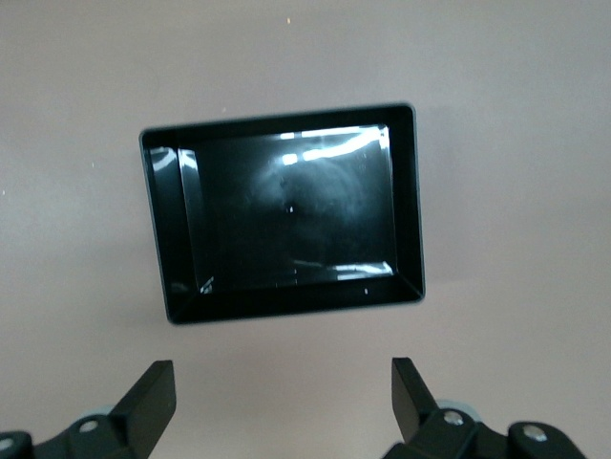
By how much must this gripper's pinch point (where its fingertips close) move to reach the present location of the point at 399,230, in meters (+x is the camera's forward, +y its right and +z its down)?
(0.365, 0.142, -0.060)

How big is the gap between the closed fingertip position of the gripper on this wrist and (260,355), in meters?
0.440

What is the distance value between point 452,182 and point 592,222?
220 millimetres

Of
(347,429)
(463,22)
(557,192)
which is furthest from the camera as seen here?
(347,429)

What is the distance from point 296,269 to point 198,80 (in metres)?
0.304

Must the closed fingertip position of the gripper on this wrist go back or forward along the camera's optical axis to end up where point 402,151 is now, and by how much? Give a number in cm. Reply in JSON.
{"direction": "forward", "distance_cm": 31.4}

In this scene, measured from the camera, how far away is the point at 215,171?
0.536 meters

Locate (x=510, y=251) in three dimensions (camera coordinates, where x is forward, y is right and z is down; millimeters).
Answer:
(550, 303, 31)

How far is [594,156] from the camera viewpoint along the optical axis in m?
0.528

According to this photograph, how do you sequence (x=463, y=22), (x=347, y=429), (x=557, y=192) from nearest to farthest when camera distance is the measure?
(x=463, y=22), (x=557, y=192), (x=347, y=429)

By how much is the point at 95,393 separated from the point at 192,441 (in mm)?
173

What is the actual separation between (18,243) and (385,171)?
55.8 centimetres

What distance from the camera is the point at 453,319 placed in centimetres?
56.7

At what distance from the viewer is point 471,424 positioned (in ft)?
0.332

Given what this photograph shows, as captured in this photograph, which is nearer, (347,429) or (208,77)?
(208,77)

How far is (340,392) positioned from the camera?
1.922 feet

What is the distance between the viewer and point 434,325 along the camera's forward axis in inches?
22.39

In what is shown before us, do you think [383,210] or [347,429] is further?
[347,429]

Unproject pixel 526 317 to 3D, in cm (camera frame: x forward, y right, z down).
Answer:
(56.5, 33.7, 13.4)

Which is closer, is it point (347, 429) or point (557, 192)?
point (557, 192)

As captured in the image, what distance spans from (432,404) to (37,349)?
667mm

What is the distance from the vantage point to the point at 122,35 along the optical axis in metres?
0.508

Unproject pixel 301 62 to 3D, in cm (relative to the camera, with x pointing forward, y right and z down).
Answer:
(51.2, -0.9, -23.4)

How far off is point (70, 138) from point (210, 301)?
311 millimetres

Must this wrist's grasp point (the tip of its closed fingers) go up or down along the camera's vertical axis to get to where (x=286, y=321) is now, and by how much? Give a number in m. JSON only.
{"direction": "down", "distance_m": 0.080}

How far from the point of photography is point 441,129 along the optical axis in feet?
1.723

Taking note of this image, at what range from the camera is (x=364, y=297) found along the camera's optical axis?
48.7 cm
